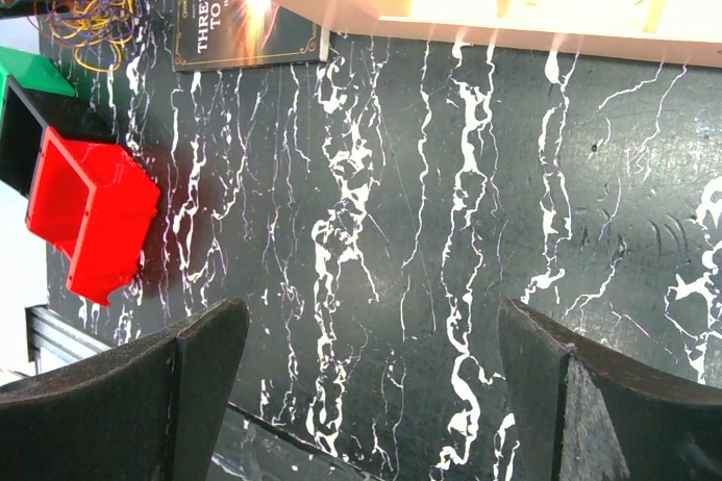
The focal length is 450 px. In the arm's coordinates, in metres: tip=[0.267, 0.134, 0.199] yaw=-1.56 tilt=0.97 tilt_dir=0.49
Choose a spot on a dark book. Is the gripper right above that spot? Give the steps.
Dark book: pixel (233, 33)
Spot straight below the gripper: (531, 267)
Offset right in the picture ≈ -0.278 m
Offset up in the picture ≈ 0.213 m
Picture right, in the arm's axes = (cos(yaw), sin(yaw)) = (cos(-1.56), sin(-1.56)) = (0.011, -1.000)
Picture up, in the arm's axes = (-sin(yaw), cos(yaw)) = (1.000, 0.011)
Move = offset right · picture right + offset up · picture up = -0.278 · (0.011, -1.000) + 0.213 · (1.000, 0.011) = (0.210, 0.280) m
Goal = tip + move = (0.267, 0.134) + (0.210, 0.280) = (0.477, 0.414) m
Length of the move = √(0.210² + 0.280²) = 0.350 m
Lined up (within 0.02 m)? 0.350 ≥ 0.02, so no
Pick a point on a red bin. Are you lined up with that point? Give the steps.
Red bin: pixel (92, 193)
Spot straight below the gripper: (531, 267)
Offset right in the picture ≈ -0.419 m
Offset up in the picture ≈ 0.065 m
Picture right, in the arm's axes = (cos(yaw), sin(yaw)) = (cos(-1.56), sin(-1.56)) = (0.011, -1.000)
Picture up, in the arm's axes = (-sin(yaw), cos(yaw)) = (1.000, 0.011)
Move = offset right · picture right + offset up · picture up = -0.419 · (0.011, -1.000) + 0.065 · (1.000, 0.011) = (0.060, 0.420) m
Goal = tip + move = (0.267, 0.134) + (0.060, 0.420) = (0.327, 0.554) m
Length of the move = √(0.060² + 0.420²) = 0.424 m
Lined up (within 0.02 m)? 0.424 ≥ 0.02, so no
